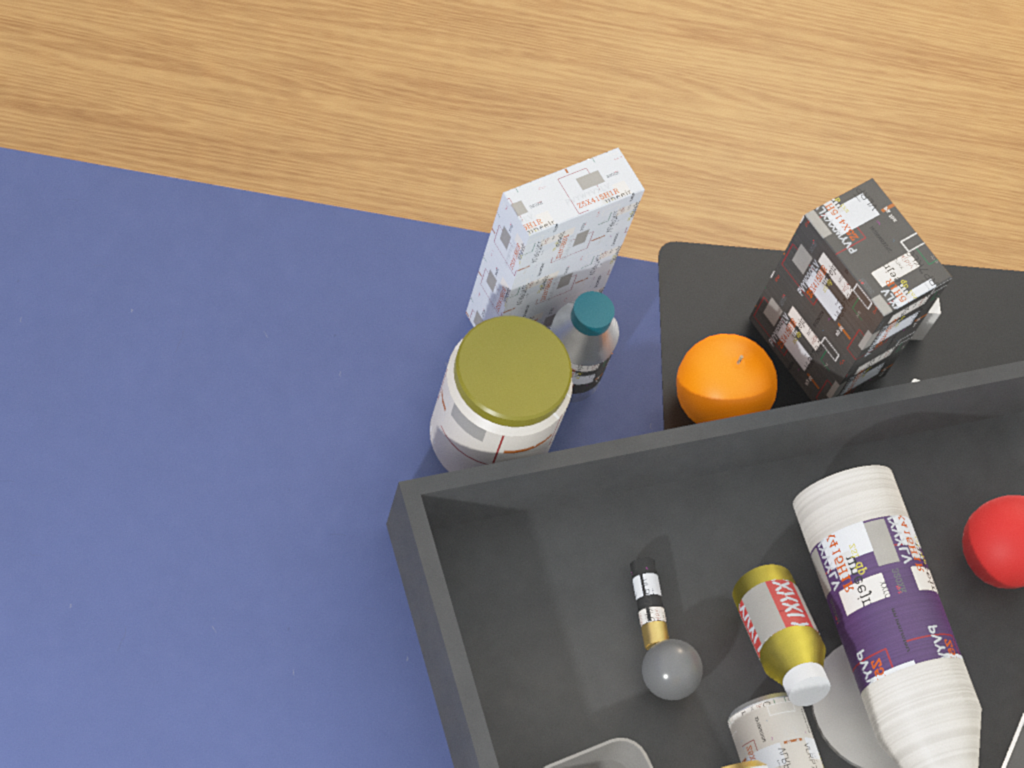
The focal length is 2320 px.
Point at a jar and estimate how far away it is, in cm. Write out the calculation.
Pixel: (501, 394)
Edge pixels: (483, 464), (528, 319)
Size in the image = √((528 − 483)² + (464 − 319)²) = 152 px
Physical size ≈ 10.9 cm
Depth = focal length × physical size ÷ size in the image = 2320 × 10.9 ÷ 152 = 166.4 cm
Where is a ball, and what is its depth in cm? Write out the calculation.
Pixel: (672, 669)
Edge pixels: (672, 639), (672, 699)
Size in the image = 699 − 639 = 60 px
Physical size ≈ 4.2 cm
Depth = focal length × physical size ÷ size in the image = 2320 × 4.2 ÷ 60 = 162.4 cm
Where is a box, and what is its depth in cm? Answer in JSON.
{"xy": [848, 293], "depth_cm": 166.4}
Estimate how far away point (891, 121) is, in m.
2.71
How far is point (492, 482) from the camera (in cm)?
162.6
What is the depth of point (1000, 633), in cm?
171.5
